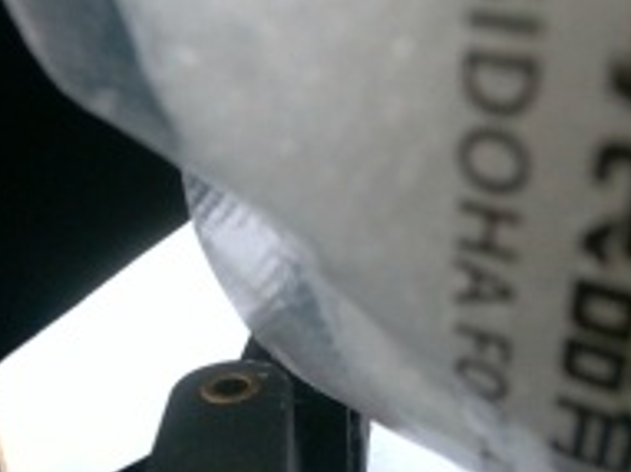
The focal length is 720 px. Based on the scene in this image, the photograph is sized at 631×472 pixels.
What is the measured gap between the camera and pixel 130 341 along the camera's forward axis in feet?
1.261

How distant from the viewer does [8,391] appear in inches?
16.14

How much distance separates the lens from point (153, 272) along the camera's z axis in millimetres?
418

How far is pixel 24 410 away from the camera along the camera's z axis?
15.36 inches

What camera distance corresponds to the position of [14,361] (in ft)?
1.393
